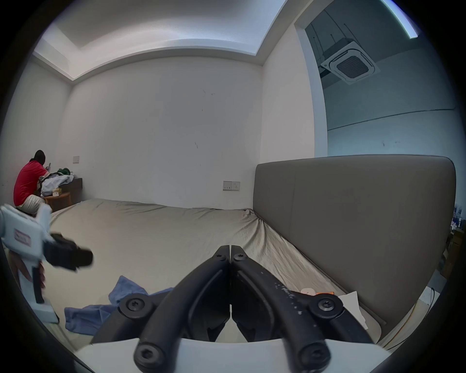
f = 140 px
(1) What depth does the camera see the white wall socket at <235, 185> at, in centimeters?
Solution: 145.8 centimetres
